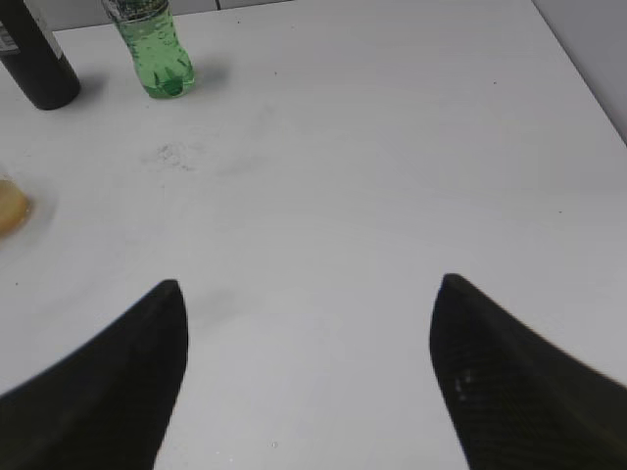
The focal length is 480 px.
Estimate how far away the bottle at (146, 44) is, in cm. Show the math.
Real span ≈ 5.0 cm
Edge pixels: (130, 53), (174, 31)
Span in the image = √((174 - 130)² + (53 - 31)²) = 49 px
Distance from the camera = focal length × real span / span in the image = 480 × 5.0 / 49 = 49.0 cm
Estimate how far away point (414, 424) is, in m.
0.31
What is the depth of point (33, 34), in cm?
49.2
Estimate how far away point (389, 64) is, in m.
0.54
